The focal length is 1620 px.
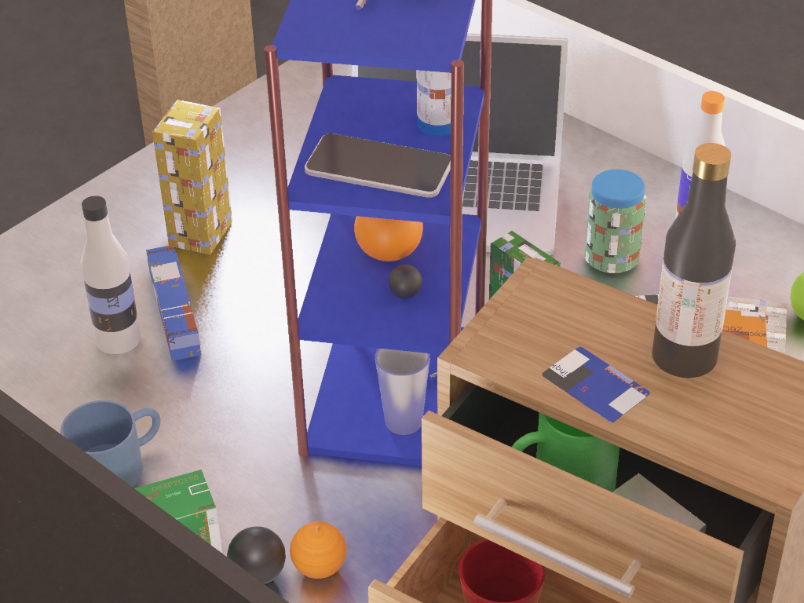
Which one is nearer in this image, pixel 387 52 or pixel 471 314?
pixel 387 52

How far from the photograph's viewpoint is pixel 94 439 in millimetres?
2002

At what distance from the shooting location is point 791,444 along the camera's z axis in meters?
1.407

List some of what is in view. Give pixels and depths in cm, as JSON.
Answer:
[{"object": "cup", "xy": [402, 388], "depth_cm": 194.1}, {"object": "card", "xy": [596, 384], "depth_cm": 146.4}]

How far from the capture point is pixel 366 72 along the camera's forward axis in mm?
2386

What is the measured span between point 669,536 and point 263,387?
0.836 meters

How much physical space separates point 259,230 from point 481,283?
40.0cm

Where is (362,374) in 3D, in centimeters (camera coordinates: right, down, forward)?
(-5.1, 9.4, 208.8)

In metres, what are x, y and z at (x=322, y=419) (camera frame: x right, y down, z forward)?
(-0.100, 0.148, 2.028)

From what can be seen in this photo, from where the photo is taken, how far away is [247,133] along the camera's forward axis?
2507mm

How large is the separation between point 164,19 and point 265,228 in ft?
3.545

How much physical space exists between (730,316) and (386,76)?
711 millimetres

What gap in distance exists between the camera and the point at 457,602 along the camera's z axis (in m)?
1.632

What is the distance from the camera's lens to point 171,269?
7.228 ft

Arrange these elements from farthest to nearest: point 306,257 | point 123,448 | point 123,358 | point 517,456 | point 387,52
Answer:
point 306,257
point 123,358
point 123,448
point 387,52
point 517,456

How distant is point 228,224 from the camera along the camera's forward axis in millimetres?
2329

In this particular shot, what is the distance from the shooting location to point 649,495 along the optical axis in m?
1.508

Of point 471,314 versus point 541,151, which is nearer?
point 471,314
